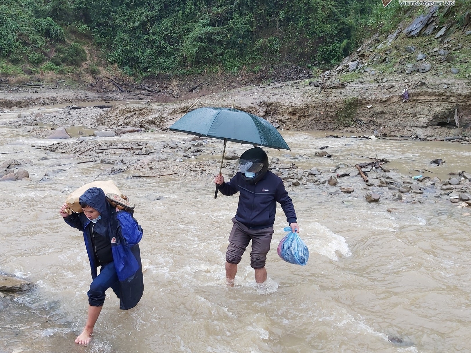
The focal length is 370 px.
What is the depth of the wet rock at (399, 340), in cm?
310.5
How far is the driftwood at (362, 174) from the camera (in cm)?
784.8
